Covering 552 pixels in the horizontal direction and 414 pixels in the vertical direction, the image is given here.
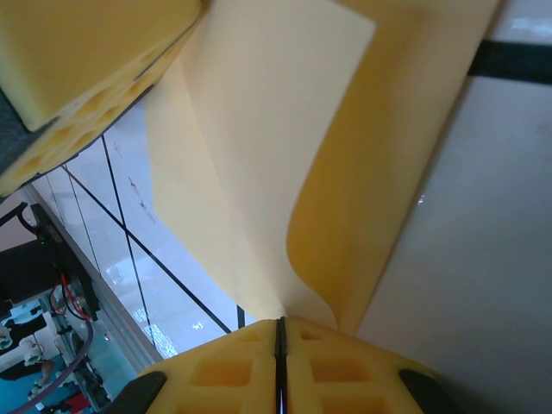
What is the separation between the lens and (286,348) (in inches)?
2.85

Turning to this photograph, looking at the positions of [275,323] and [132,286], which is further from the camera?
[132,286]

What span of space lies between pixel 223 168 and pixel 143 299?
0.15 meters

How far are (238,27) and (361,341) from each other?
71mm

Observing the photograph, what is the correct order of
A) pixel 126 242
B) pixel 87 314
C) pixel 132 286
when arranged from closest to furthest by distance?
pixel 126 242
pixel 132 286
pixel 87 314

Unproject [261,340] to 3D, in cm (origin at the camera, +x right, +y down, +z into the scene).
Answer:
(-0.3, 2.9, 7.6)

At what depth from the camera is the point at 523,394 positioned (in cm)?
5.2

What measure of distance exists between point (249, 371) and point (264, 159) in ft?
0.15

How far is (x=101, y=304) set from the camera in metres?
0.36

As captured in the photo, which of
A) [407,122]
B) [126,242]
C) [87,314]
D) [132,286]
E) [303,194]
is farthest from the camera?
[87,314]

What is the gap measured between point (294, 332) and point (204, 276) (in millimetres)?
56

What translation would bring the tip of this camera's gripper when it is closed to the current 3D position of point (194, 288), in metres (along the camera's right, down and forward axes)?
(-0.035, -0.003, 0.045)

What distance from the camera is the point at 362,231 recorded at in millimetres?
64

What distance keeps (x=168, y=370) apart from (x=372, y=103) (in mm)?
60

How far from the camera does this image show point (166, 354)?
216 millimetres

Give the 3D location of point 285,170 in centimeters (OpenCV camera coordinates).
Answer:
(0.2, -0.9, 7.3)

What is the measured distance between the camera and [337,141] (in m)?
0.06

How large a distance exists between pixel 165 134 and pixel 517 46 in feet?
0.31

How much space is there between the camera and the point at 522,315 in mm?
48

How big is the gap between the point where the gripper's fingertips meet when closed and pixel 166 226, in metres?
0.07

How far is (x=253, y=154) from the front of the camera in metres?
0.08

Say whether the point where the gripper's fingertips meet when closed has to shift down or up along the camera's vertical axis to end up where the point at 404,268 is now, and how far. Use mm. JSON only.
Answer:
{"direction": "up", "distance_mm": 24}

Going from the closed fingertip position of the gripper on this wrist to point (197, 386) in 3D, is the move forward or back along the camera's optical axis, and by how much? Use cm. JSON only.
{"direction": "back", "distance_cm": 3.4}

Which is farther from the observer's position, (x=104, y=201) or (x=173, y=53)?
(x=104, y=201)

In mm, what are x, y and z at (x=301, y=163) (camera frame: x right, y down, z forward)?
(5, -10, 69)

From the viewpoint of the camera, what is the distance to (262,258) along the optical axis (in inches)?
3.64
